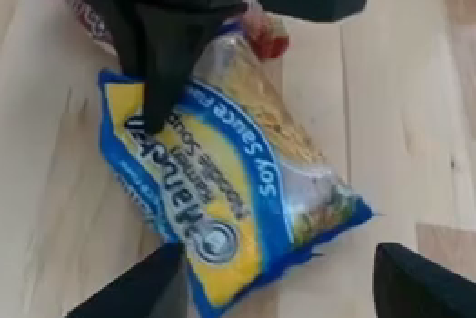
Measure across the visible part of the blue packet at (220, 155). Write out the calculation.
True span ≈ 9.6 cm
Edge pixels: (141, 208), (286, 111)
Span in pixels = √((286 - 141)² + (208 - 111)²) = 174 px
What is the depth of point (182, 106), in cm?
30.4
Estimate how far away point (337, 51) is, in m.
0.426
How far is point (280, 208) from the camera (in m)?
0.295
